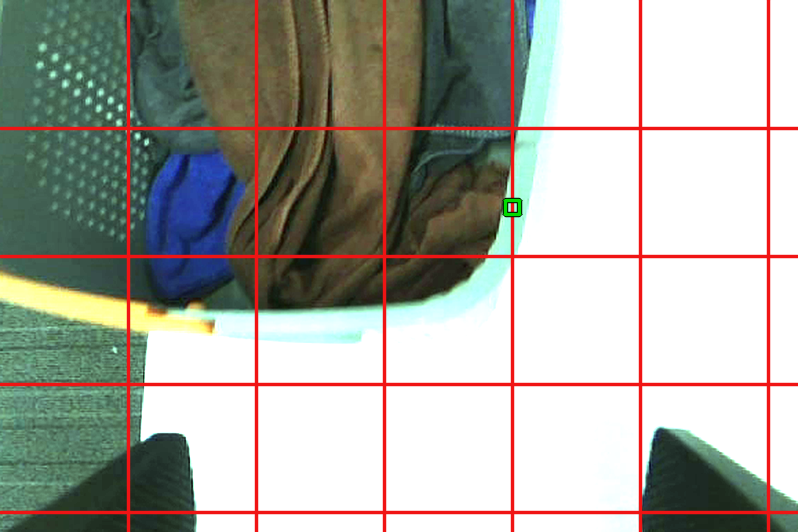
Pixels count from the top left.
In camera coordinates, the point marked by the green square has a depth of 0.281 meters.
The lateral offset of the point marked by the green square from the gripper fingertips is 0.041 meters to the right.
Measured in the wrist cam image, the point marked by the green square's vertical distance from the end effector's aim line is 0.009 meters up.
